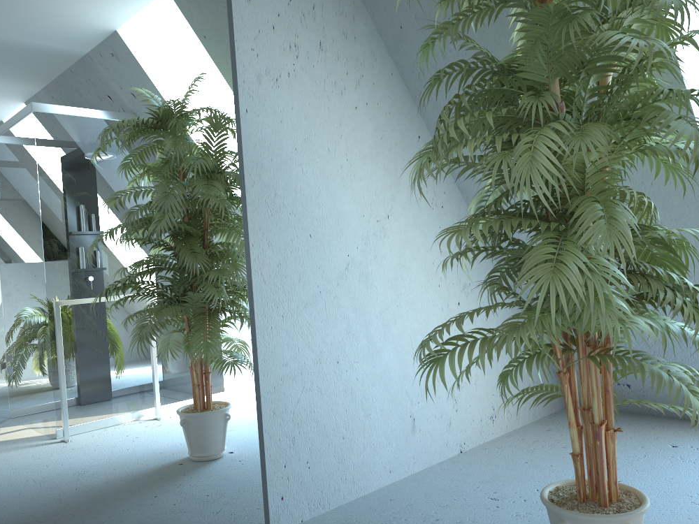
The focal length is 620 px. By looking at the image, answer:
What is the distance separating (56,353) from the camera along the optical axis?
70.0 inches

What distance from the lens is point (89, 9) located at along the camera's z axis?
1.90 m

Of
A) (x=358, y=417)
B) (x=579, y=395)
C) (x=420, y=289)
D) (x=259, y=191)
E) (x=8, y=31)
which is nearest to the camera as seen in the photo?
(x=8, y=31)

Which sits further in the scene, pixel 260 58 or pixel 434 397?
pixel 434 397

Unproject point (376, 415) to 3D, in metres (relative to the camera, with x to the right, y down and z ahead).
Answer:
(0.11, 0.65, 2.63)

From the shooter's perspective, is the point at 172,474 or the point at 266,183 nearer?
the point at 172,474

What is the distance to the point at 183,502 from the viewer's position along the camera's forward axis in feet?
6.63

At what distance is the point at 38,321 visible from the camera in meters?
1.75

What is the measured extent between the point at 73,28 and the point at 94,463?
4.27 feet

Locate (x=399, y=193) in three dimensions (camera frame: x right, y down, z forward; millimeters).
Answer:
(226, -311, 2804)

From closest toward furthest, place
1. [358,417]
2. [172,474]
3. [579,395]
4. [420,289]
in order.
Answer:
[172,474] < [358,417] < [420,289] < [579,395]

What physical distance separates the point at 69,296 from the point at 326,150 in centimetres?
115

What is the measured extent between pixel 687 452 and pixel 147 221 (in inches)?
99.0

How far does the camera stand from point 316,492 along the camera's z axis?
239 cm

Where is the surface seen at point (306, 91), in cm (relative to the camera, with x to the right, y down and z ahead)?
(-17, -67, 246)

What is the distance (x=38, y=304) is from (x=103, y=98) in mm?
657

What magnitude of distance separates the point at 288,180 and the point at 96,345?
93 cm

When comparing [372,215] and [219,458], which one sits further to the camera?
[372,215]

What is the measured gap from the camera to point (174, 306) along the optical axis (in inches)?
80.2

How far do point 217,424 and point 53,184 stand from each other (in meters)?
0.94

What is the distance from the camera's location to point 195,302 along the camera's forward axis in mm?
2090

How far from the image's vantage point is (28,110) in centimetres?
176

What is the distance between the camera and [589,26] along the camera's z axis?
164 centimetres
